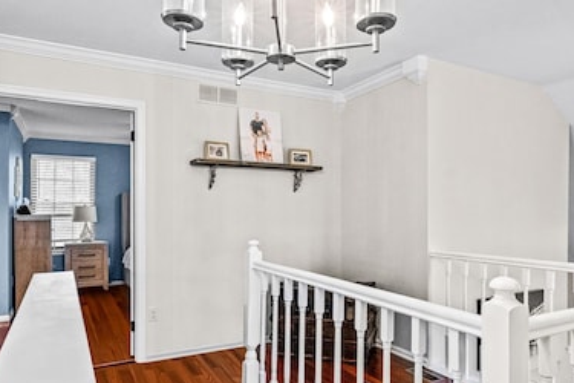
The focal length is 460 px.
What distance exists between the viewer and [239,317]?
3.77 m

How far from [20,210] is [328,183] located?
403 cm

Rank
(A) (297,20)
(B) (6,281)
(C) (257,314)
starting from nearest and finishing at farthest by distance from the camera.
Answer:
(C) (257,314) → (A) (297,20) → (B) (6,281)

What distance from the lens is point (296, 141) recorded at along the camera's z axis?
413 centimetres

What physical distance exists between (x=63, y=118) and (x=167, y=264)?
10.6ft

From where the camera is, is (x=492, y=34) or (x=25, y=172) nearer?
(x=492, y=34)

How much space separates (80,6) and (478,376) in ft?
10.7

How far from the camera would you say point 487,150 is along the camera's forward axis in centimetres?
360

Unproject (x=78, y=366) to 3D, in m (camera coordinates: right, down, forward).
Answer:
(-0.35, 0.29, 0.76)

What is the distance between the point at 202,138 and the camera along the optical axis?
374 centimetres

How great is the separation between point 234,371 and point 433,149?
2.17 meters

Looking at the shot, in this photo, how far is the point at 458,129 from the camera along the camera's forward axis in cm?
347

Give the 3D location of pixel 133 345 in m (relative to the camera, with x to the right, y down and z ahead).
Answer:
(-1.16, 1.18, 3.43)

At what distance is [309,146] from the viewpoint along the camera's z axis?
420cm

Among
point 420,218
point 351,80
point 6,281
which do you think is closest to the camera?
point 420,218

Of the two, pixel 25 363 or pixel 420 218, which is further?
pixel 420 218

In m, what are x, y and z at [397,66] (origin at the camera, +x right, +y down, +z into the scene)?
(0.85, -0.95, 3.55)

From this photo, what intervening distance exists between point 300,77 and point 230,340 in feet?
7.44

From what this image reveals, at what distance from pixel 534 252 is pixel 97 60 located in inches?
149

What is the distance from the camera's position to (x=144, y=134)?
3.52 m

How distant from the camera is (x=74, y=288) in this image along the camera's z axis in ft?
5.04

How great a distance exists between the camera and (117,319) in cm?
483
